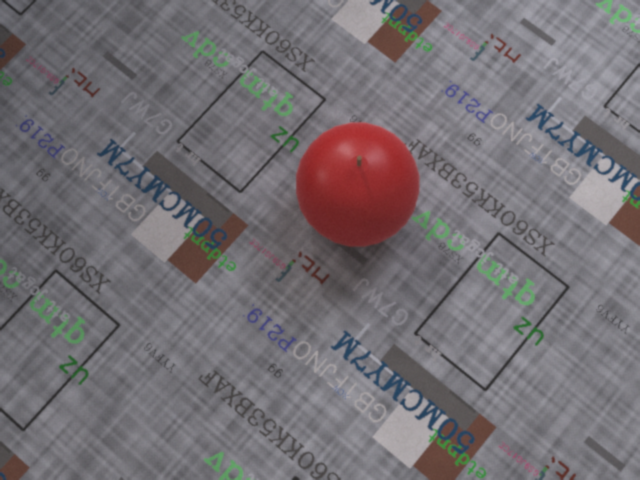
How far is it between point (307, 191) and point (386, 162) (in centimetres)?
4.7

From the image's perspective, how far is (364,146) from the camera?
615 millimetres

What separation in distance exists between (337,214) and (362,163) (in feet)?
0.103

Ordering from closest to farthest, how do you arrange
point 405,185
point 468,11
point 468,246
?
point 405,185 → point 468,246 → point 468,11

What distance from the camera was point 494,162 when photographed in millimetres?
681

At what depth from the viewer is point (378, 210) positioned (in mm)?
613

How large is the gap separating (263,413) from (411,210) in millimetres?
144

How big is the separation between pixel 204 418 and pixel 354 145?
17.9cm

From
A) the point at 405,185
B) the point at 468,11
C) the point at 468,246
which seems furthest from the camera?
the point at 468,11

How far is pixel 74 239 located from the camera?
669mm

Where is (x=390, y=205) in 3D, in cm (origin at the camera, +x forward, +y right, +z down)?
(61.5, 3.9, -1.9)

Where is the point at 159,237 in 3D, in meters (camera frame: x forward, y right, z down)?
(0.669, -0.097, -0.002)

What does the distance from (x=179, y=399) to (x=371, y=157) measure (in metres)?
0.179

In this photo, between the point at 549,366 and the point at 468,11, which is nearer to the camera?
the point at 549,366

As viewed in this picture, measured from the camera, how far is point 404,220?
63.0cm

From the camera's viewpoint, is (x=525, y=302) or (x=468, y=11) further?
(x=468, y=11)

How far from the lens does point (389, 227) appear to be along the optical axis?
2.047 feet

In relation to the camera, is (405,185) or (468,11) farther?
(468,11)

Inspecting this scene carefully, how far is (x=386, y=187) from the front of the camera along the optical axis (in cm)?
61.1

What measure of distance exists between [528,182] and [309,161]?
5.67 inches

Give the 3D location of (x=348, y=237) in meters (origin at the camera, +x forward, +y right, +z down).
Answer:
(0.625, 0.016, -0.001)

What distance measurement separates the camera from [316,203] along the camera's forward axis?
61.8 cm

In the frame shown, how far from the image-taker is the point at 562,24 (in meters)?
0.708
